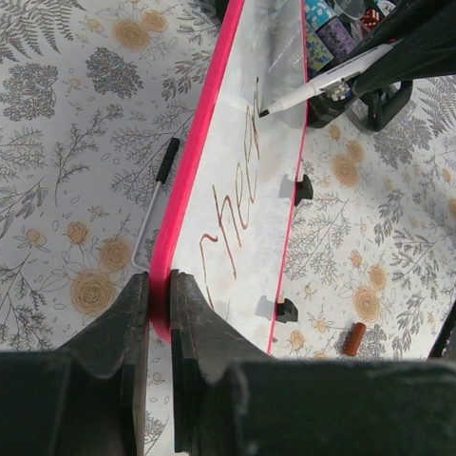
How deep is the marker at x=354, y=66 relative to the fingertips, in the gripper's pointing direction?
~5.8 inches
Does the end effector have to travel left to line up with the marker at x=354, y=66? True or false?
false
